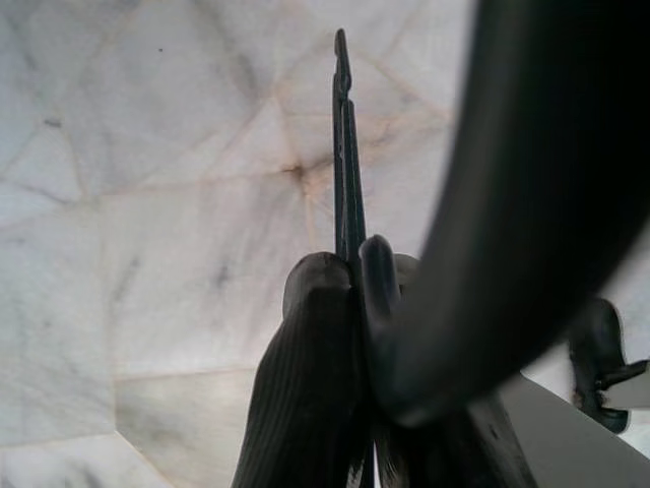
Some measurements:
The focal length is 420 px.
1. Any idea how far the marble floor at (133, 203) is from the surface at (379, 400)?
72.0 centimeters
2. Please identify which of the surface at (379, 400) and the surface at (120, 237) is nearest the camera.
the surface at (379, 400)
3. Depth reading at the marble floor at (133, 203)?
70.0 centimeters
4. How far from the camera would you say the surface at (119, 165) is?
70.7 centimeters
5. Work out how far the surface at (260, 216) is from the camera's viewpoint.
67.6 centimeters
